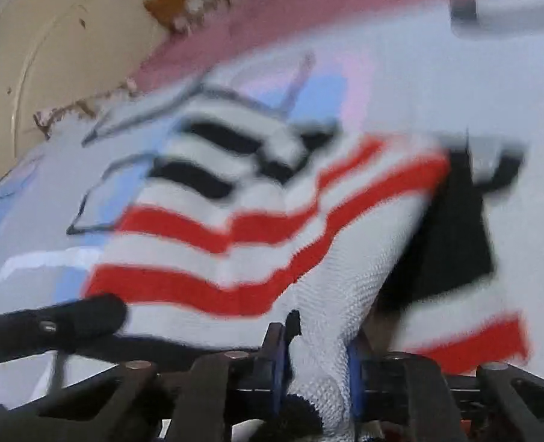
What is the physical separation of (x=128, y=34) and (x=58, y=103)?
0.49 meters

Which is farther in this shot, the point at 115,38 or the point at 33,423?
the point at 115,38

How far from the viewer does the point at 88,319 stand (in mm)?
194

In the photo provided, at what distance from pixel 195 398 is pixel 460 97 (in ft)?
0.94

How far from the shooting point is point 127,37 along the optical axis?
1.74m

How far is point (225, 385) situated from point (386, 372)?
0.116 ft

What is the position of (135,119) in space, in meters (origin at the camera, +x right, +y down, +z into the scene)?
(-0.198, -0.145, 0.614)

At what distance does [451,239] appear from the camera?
20.6 centimetres

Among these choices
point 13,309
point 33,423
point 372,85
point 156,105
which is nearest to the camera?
point 33,423

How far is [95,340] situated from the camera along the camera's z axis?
198 millimetres

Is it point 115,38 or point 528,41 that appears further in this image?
point 115,38

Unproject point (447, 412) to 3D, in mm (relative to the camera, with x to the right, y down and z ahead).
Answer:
(30, 34, 69)

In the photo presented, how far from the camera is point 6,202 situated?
0.72m

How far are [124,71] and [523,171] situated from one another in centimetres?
177.3

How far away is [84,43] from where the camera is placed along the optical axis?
5.114ft

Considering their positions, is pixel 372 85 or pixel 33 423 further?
pixel 372 85

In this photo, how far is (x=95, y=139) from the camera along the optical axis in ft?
2.15

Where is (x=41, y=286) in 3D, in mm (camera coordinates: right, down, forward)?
(-243, 66, 423)

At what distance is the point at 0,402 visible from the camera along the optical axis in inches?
12.79

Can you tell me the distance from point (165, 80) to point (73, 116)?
0.37 m

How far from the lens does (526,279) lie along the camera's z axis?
17.5 cm

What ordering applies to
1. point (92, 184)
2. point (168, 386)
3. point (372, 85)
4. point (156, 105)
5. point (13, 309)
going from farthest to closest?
point (156, 105)
point (92, 184)
point (13, 309)
point (372, 85)
point (168, 386)
